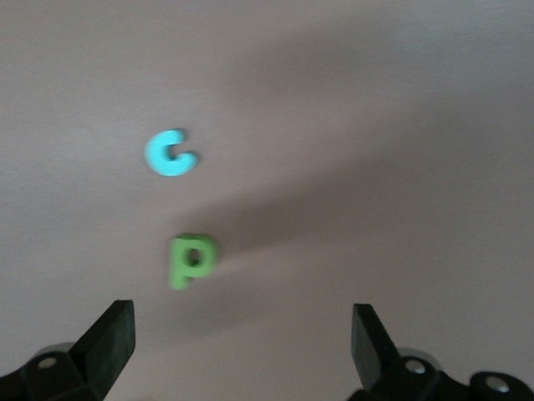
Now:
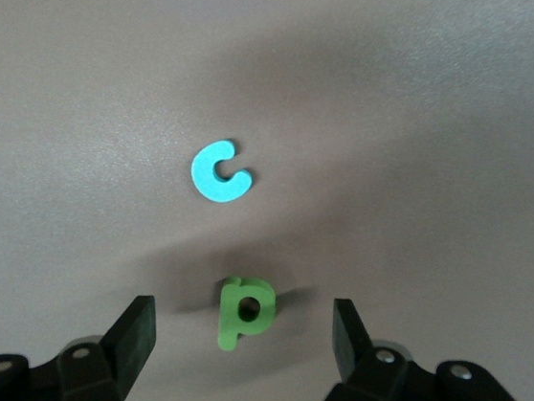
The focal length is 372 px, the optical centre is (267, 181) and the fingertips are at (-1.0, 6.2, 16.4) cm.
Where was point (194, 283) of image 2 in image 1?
[148, 239]
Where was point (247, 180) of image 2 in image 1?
[192, 159]
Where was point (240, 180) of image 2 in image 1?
[186, 159]
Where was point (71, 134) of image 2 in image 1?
[54, 125]
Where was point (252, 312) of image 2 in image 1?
[196, 259]
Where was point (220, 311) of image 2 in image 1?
[170, 259]
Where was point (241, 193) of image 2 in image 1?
[187, 169]
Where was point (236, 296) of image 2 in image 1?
[183, 247]
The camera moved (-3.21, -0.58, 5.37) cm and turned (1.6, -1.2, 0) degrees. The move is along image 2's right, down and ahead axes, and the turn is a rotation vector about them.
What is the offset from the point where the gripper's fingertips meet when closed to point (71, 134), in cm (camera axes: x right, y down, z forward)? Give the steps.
Same point in image 1: (54, 125)
Lens distortion: small
Corrected for the turn = (54, 125) rotated by (-1.6, 1.2, 0) degrees = (65, 136)
Parallax in x = 65 - 71 = -6 px, too small to triangulate
Estimated depth ~ 15.8 cm
Right of the camera = (x - centre x) * depth / focal length = (71 - 267) * 15.8 / 372 = -8.3 cm
Down from the camera = (y - centre y) * depth / focal length = (134 - 181) * 15.8 / 372 = -2.0 cm
From the fingertips = (right, down, depth) - fingertips = (-8.3, -2.0, 15.8) - (-1.0, 6.2, 16.4) = (-7.3, -8.2, -0.6) cm
Between the fingers? no
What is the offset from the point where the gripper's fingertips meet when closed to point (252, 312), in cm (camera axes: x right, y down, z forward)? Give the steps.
Same point in image 1: (196, 259)
Lens distortion: small
Corrected for the turn = (196, 259) rotated by (-1.6, 1.2, 0) degrees = (204, 270)
Parallax in x = 204 - 252 = -48 px
Pixels from centre = 204 - 267 = -63 px
Depth = (focal length * move right - pixels from centre * move ahead) / parallax = (372 * (-3.21) - (-63) * 5.37) / (-48) = (-1194.12 - (-338.31)) / (-48) = -855.81 / (-48) = 17.8 cm
Right of the camera = (x - centre x) * depth / focal length = (252 - 267) * 17.8 / 372 = -0.7 cm
Down from the camera = (y - centre y) * depth / focal length = (312 - 181) * 17.8 / 372 = 6.3 cm
From the fingertips = (right, down, depth) - fingertips = (-0.7, 6.3, 17.8) - (-1.0, 6.2, 16.4) = (0.3, 0.1, 1.4) cm
Between the fingers? maybe
